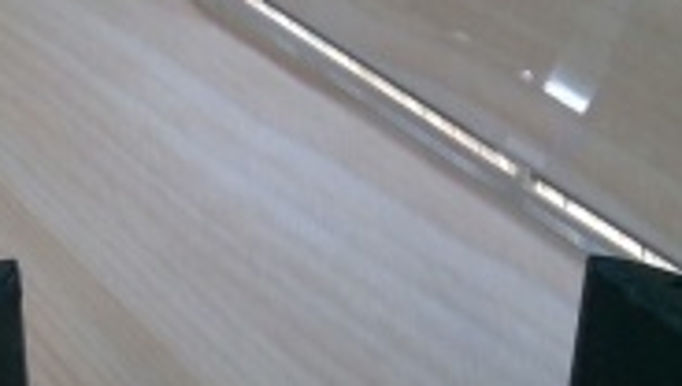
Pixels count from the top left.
Out of point [187, 57] and point [461, 309], closest to the camera is point [461, 309].
Out of point [383, 161] and point [461, 354], closest to the camera is point [461, 354].
Out of point [331, 220] and point [531, 24], closest to the camera is point [331, 220].
The depth of point [298, 306] is 165 millimeters.
